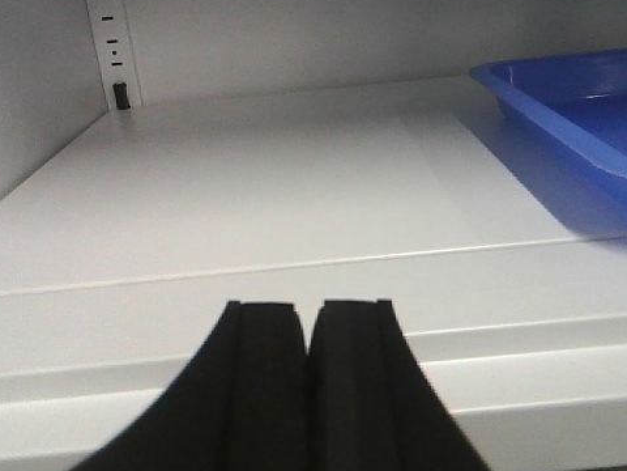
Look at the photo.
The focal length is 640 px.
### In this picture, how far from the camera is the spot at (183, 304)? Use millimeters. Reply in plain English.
Close to 233 millimetres.

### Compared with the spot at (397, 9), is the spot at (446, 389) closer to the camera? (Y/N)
Y.

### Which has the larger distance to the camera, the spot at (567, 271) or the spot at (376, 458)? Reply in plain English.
It would be the spot at (567, 271).

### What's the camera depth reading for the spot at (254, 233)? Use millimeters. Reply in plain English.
It's roughly 286 millimetres from the lens.

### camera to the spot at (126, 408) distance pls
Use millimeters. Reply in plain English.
It's roughly 187 millimetres from the lens.

